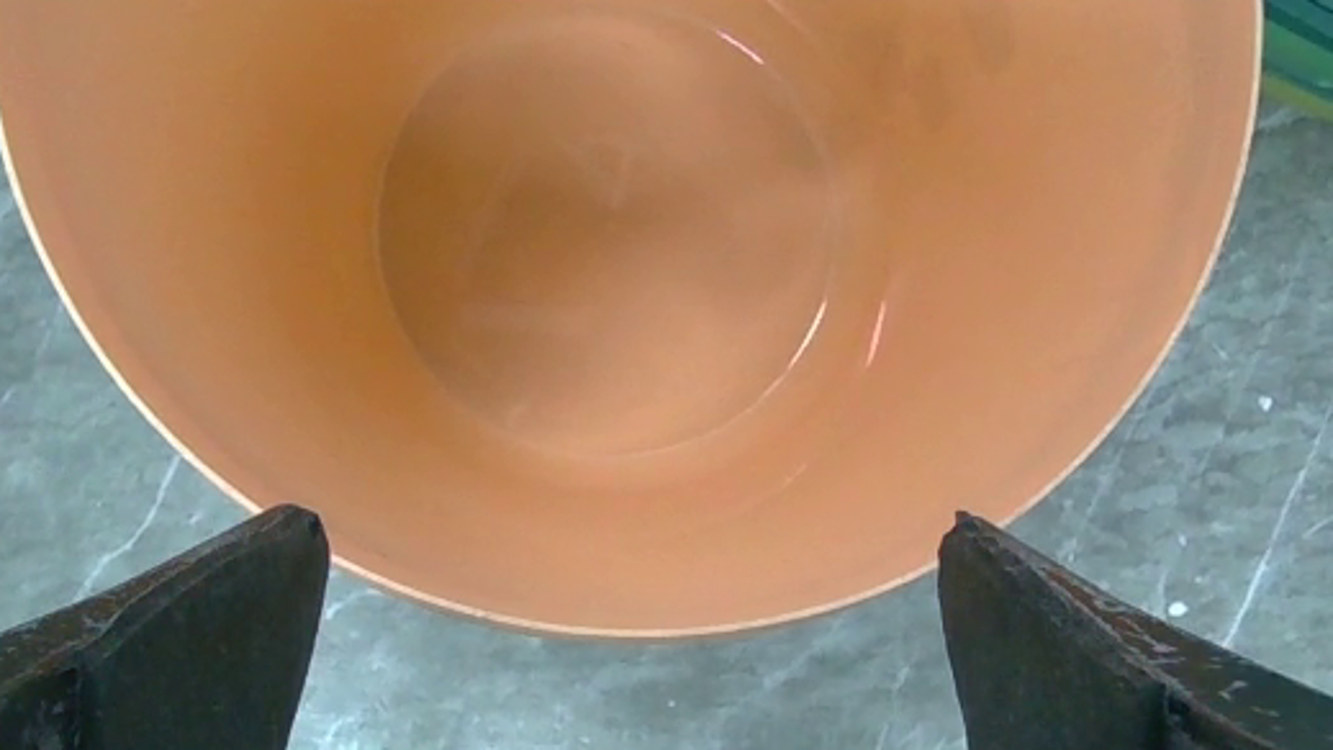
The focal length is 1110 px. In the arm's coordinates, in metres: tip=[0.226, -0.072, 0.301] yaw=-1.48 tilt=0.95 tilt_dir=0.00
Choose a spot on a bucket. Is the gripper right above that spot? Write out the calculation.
Bucket: pixel (615, 214)
Going straight down, the gripper lands at: (569, 490)
Gap right in the image ≈ 0.018 m
Gap up in the image ≈ 0.109 m
Image right, in the arm's axes = (cos(yaw), sin(yaw)) = (cos(-1.48), sin(-1.48)) = (0.091, -0.996)
Image up, in the arm's axes = (-sin(yaw), cos(yaw)) = (0.996, 0.091)
Move = gap right × image right + gap up × image up = 0.018 × (0.091, -0.996) + 0.109 × (0.996, 0.091) = (0.110, -0.008) m
New position = tip + move = (0.226, -0.072) + (0.110, -0.008) = (0.336, -0.080) m
Distance to move = √(0.110² + (-0.008)²) = 0.110 m
Lined up (within 0.02 m)? 0.110 ≥ 0.02, so no
